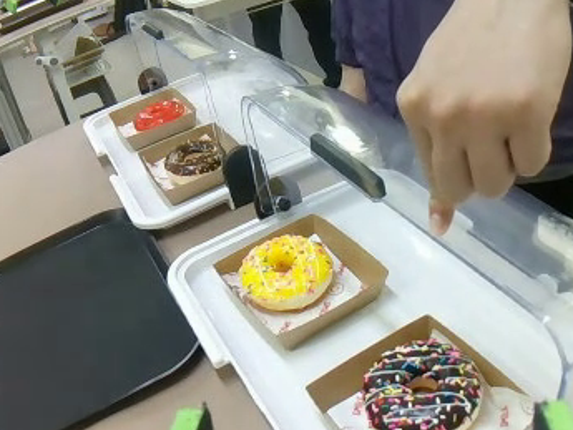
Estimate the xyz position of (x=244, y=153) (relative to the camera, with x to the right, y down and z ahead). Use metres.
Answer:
(-0.051, -0.075, 0.731)

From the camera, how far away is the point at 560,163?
683mm

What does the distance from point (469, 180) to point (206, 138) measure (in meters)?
0.641

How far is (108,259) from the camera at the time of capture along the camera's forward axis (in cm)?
73.7

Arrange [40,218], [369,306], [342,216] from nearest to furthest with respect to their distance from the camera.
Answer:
1. [369,306]
2. [342,216]
3. [40,218]

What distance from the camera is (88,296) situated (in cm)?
68.3

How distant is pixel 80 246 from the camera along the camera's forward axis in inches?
30.51

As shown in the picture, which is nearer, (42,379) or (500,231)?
(500,231)

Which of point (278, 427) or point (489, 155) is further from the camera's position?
point (278, 427)

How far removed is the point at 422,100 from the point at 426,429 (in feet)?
0.804

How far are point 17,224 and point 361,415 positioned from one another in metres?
0.642

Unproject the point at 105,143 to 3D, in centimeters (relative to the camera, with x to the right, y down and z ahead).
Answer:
(-31.7, -12.4, 101.0)

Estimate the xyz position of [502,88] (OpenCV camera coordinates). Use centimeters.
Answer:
(10.3, -6.2, 27.2)

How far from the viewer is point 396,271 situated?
1.986 feet

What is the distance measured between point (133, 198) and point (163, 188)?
0.142 feet

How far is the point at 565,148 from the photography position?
0.667 meters

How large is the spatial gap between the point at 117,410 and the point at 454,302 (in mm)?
337

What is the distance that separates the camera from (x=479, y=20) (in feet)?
0.954

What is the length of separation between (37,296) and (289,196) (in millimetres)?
343

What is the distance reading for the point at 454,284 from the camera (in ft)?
1.878

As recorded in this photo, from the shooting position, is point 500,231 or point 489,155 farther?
point 500,231

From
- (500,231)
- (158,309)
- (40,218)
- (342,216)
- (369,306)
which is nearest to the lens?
(500,231)

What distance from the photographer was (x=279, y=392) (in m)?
0.507
